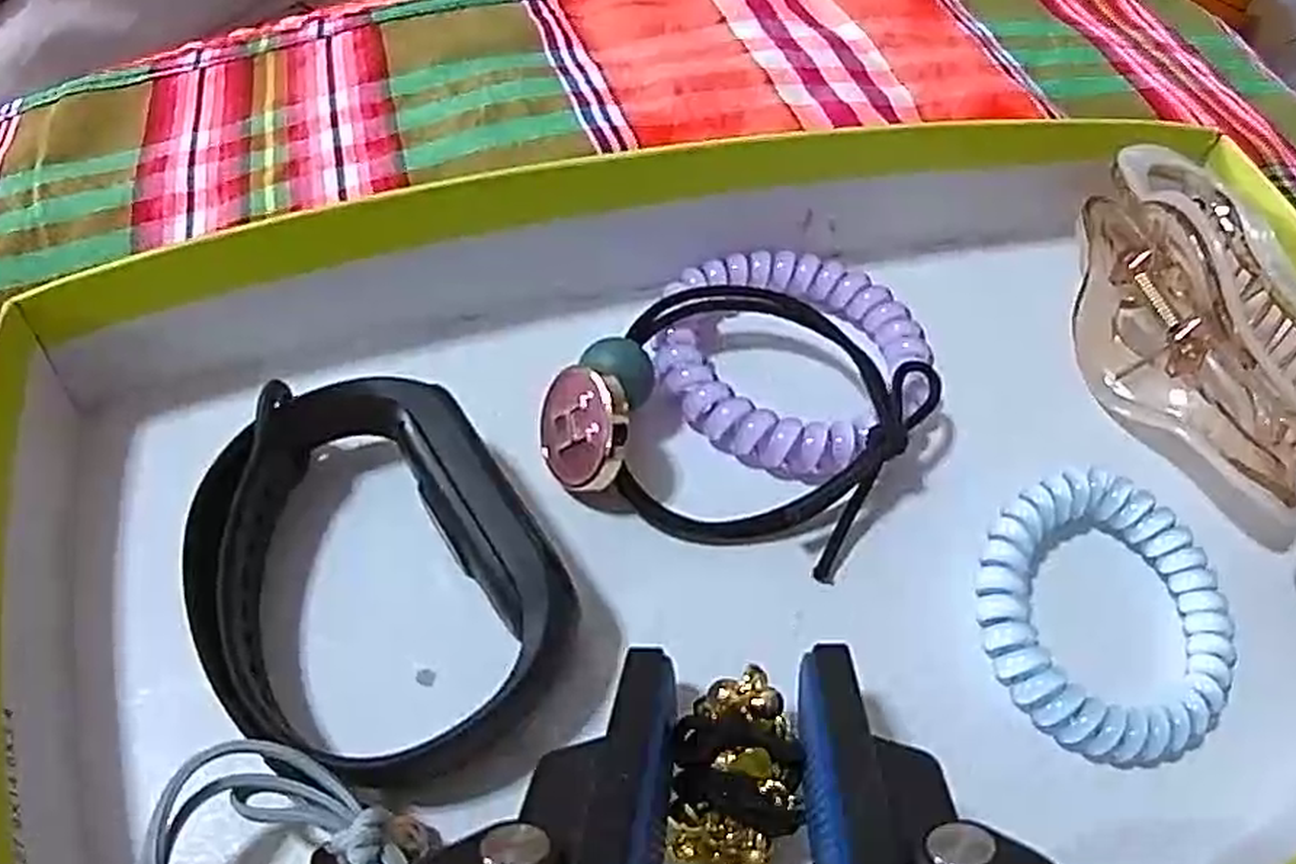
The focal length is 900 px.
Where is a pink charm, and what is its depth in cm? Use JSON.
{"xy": [587, 418], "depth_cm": 14.3}
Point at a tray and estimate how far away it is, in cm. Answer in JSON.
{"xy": [119, 379], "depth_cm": 13.6}
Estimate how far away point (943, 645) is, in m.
0.144
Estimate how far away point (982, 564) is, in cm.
15.0
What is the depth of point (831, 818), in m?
0.086
